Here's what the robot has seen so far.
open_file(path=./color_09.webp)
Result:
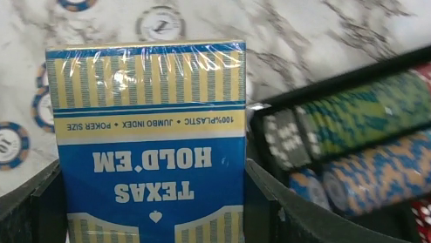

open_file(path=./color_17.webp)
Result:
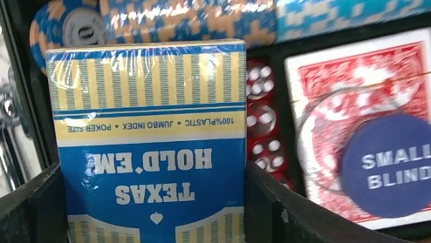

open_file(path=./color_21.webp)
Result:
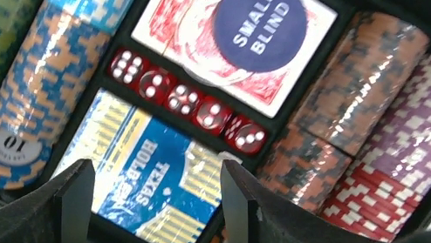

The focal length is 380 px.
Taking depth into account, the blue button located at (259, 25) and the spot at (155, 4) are 56 millimeters apart.
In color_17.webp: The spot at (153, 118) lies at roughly 124 millimeters from the camera.
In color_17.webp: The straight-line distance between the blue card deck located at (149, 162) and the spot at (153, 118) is 16 millimeters.
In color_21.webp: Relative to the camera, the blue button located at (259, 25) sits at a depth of 196 millimeters.
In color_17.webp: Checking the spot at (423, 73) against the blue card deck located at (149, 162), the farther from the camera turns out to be the spot at (423, 73).
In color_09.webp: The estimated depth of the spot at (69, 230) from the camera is 128 millimeters.
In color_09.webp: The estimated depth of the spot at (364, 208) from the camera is 257 millimeters.
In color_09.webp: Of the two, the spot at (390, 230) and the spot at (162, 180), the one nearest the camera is the spot at (162, 180).
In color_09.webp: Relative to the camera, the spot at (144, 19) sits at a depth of 312 millimeters.
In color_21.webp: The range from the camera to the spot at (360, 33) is 198 millimeters.
